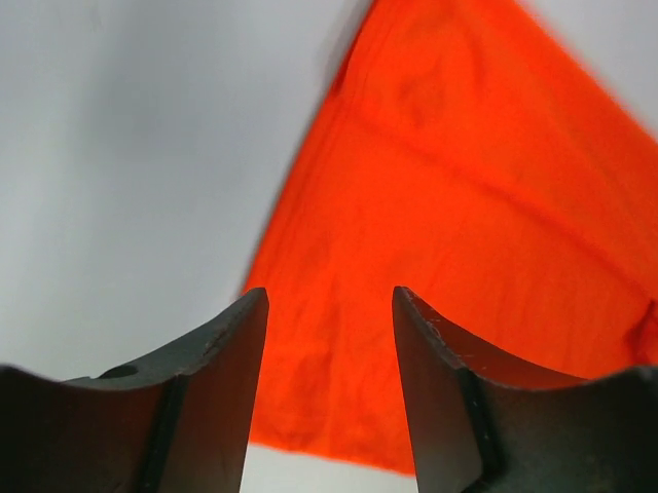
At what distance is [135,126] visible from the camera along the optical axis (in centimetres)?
20.4

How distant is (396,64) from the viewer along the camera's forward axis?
0.237 m

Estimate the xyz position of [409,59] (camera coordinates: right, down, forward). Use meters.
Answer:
(0.048, -0.109, 0.238)

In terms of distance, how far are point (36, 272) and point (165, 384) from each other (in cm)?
18.4

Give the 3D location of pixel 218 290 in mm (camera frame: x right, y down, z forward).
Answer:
(-65, 28, 235)

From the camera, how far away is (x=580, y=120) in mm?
285

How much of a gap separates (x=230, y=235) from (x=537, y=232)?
22.0 centimetres

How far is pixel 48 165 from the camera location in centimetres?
19.3

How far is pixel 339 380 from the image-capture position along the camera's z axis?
26.6cm

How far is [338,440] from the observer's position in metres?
0.274

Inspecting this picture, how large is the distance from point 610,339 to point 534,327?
90mm

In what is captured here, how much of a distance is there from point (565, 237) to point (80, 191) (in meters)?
0.324

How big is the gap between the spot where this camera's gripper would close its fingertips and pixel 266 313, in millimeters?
24

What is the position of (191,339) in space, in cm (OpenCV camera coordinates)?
(-3.3, 2.3, 9.4)

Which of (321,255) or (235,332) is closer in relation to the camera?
(235,332)

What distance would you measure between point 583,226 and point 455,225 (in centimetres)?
11.5

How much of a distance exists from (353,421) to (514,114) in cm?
23.6

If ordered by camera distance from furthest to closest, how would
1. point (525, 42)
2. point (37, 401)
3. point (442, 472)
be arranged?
1. point (525, 42)
2. point (442, 472)
3. point (37, 401)

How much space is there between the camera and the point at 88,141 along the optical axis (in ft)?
0.648

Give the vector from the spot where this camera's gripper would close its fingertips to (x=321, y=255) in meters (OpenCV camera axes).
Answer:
(-0.003, -0.010, 0.097)

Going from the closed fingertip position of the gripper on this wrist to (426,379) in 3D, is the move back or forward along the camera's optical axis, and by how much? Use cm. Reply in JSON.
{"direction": "back", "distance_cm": 5.0}

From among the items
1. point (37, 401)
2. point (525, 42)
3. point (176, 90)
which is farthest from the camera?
point (525, 42)

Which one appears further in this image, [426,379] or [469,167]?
[469,167]

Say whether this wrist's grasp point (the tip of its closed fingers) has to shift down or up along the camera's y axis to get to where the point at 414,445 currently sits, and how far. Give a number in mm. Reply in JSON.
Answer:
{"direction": "down", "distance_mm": 41}

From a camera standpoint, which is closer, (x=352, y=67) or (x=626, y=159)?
(x=352, y=67)

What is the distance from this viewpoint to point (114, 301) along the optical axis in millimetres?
216

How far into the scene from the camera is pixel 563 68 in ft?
0.904
